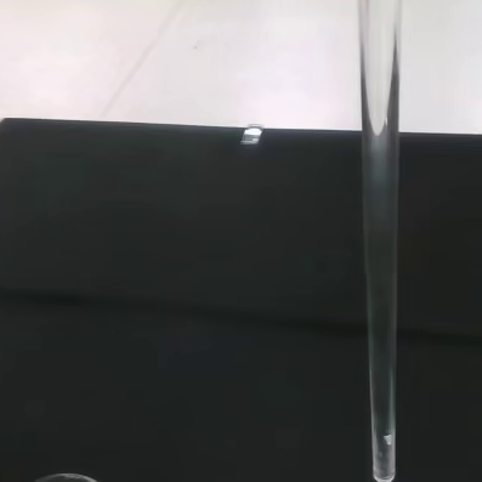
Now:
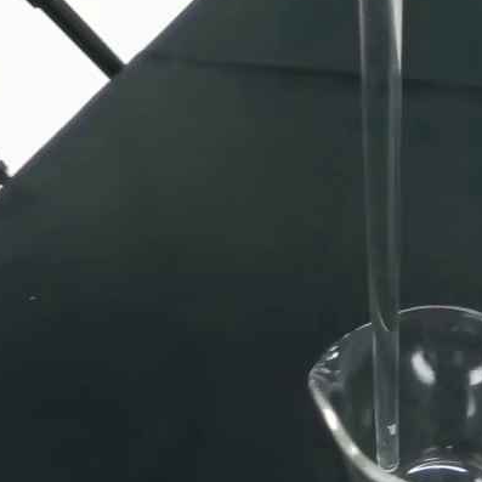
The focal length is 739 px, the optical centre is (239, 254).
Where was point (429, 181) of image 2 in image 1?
[76, 371]
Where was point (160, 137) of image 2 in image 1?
out of view
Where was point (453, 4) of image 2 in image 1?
[97, 232]
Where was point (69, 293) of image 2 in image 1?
out of view
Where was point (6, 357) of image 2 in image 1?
out of view
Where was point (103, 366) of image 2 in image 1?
out of view
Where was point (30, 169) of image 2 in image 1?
out of view
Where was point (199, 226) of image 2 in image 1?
out of view
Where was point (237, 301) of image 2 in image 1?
out of view
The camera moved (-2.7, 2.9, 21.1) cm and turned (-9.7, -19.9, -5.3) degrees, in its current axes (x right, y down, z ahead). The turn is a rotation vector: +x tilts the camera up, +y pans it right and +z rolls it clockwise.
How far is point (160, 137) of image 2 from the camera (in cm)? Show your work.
Match in image 1: out of view, so can't triangulate
Depth ≈ 51.8 cm
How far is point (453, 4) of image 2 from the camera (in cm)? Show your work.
Match in image 1: (97, 232)
Lens distortion: small
With the camera's turn undone = (97, 232) rotated by (9.7, 19.9, 5.3) degrees = (365, 103)
Shift in y = 103 − 4 = 99 px
Pixels from centre = 103 − 254 = -151 px
Depth = (focal length × move down − pixels from centre × move ahead) ÷ shift = (739 × 2.9 − (-151) × 21.1) ÷ 99 = (2143.1 − (-3186.1)) ÷ 99 = 5329.2 ÷ 99 = 53.8 cm
